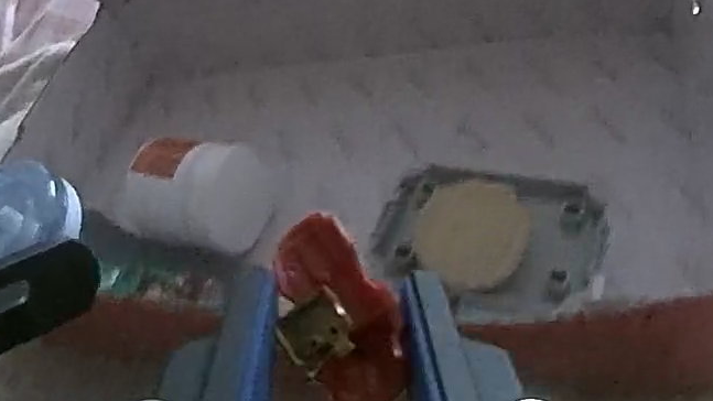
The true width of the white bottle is 0.039 metres.
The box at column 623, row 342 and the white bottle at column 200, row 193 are 0.148 metres apart.
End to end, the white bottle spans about 0.058 metres.
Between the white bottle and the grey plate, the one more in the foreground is the grey plate.
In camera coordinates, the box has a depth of 0.148 metres.
